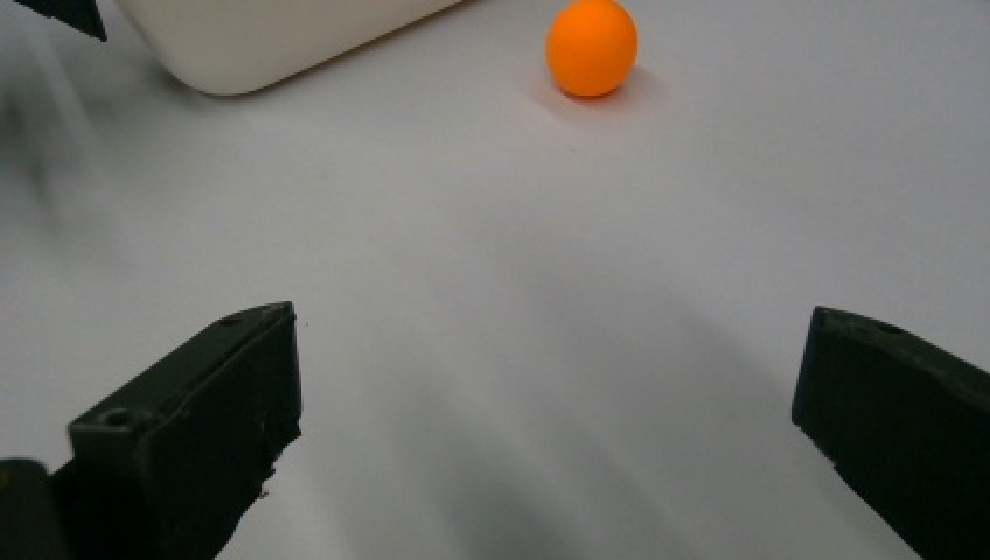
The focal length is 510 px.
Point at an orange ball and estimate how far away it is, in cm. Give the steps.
Position in the image: (591, 47)
Edge pixels: (547, 50), (638, 50)
Apparent size = 638 - 547 = 91 px
Actual size ≈ 3.9 cm
Distance from the camera = focal length · actual size / apparent size = 510 · 3.9 / 91 = 21.9 cm
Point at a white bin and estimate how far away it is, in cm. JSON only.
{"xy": [269, 36], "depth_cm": 23.2}
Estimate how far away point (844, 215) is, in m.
0.18
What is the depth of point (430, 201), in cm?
20.3
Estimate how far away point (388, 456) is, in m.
0.14
